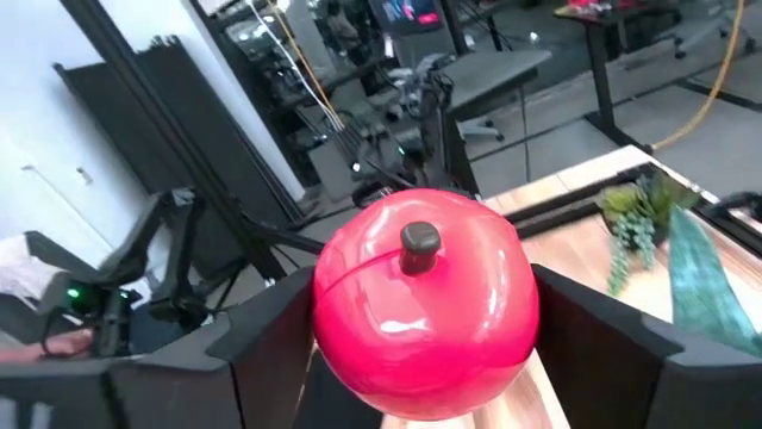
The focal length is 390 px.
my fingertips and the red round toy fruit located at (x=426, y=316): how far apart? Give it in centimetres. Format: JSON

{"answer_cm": 2.9}

